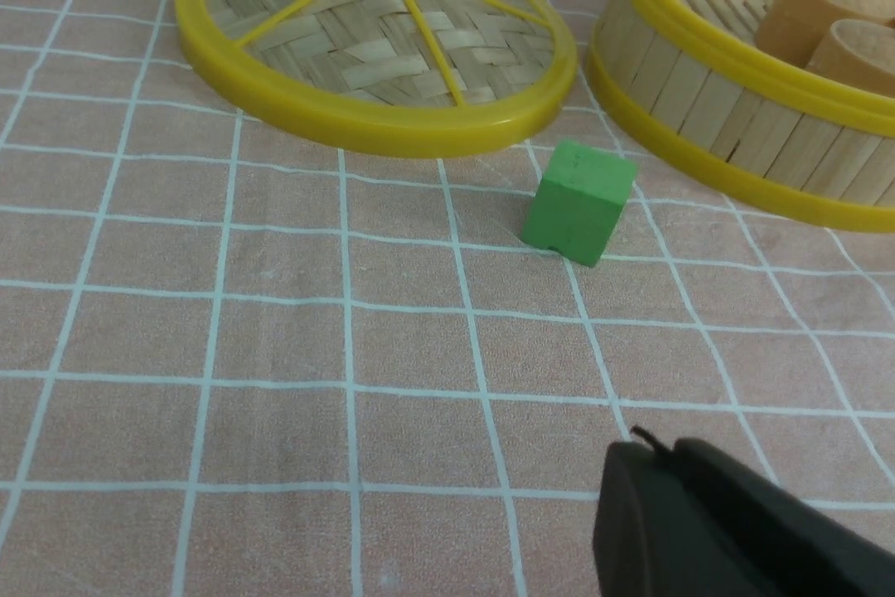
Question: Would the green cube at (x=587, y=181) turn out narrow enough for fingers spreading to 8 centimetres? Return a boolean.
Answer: true

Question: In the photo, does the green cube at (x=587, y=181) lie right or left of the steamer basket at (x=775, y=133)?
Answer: left

